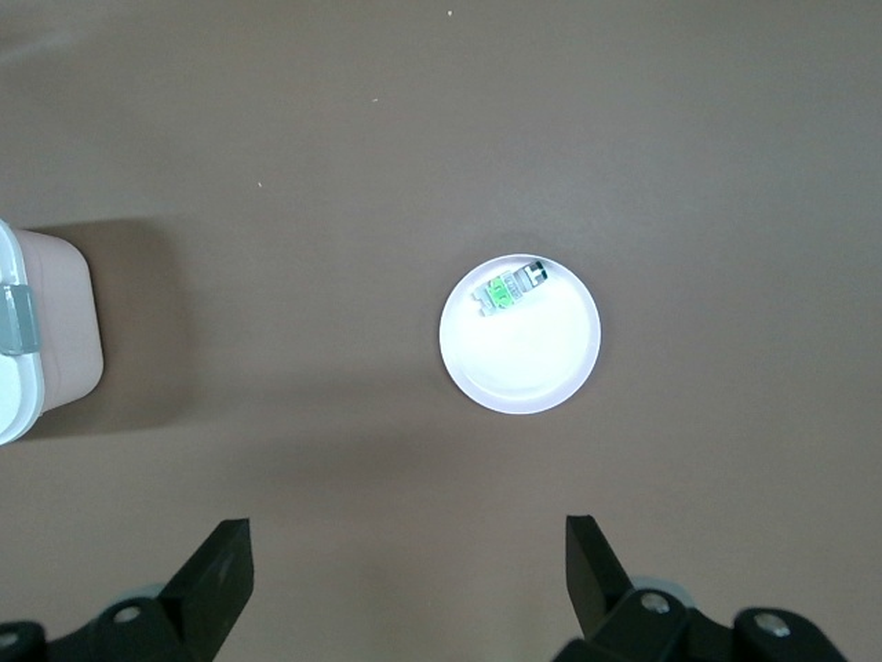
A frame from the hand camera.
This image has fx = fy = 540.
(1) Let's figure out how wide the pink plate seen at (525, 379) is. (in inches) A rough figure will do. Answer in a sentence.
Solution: The real width of the pink plate seen at (525, 379) is roughly 7 in.
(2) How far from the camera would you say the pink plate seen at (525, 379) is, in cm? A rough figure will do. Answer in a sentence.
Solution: From the viewpoint of this photo, the pink plate seen at (525, 379) is 64 cm away.
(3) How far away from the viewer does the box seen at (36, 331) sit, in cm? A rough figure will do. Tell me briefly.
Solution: The depth of the box seen at (36, 331) is 51 cm.
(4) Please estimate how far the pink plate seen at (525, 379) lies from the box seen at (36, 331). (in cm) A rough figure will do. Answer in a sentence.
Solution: The real-world distance between the pink plate seen at (525, 379) and the box seen at (36, 331) is approximately 51 cm.
